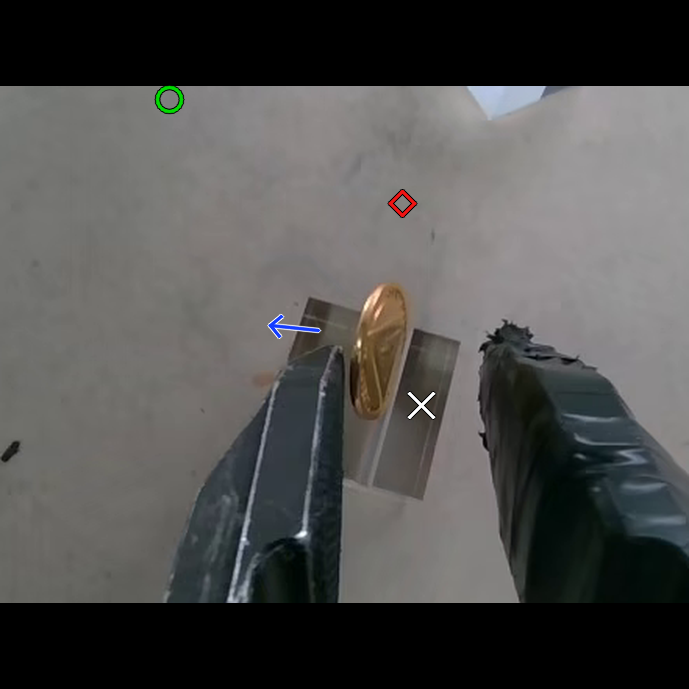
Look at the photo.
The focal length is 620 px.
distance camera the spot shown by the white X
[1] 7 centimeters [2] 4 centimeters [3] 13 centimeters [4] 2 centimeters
3
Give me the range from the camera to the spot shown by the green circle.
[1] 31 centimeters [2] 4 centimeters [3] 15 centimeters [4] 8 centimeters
3
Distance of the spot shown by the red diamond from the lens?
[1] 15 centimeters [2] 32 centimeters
1
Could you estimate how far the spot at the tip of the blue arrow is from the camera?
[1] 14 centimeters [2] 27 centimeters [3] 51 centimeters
1
